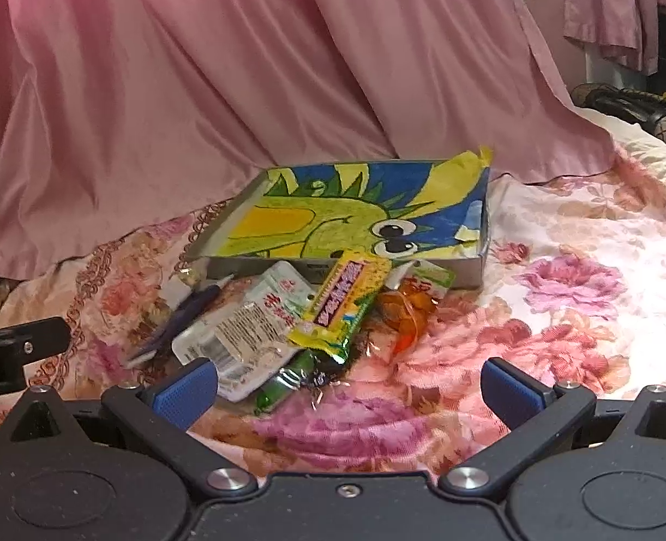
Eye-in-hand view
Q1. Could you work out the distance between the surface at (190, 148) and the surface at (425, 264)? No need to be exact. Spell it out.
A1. fifty-six centimetres

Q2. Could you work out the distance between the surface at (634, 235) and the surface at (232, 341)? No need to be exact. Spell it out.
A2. forty-six centimetres

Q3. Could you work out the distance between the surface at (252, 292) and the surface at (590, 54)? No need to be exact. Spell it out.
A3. ninety centimetres

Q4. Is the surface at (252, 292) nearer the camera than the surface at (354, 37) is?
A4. yes

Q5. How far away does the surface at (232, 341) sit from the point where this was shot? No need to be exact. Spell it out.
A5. thirty-five centimetres

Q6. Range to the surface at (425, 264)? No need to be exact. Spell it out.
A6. thirty-seven centimetres

